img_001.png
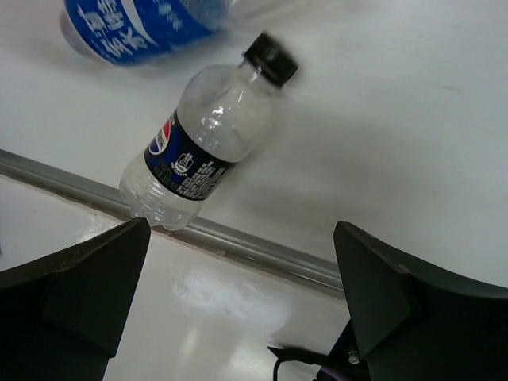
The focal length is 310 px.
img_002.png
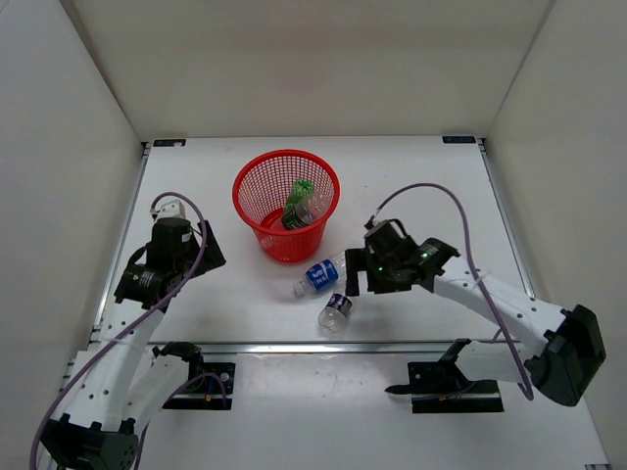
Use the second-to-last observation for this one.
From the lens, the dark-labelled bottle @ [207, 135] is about 19.1 cm away.
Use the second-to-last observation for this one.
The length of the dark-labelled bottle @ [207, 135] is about 14.8 cm.
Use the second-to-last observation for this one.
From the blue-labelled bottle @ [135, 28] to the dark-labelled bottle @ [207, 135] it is 6.8 cm.
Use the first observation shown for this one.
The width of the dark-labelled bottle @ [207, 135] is 5.4 cm.
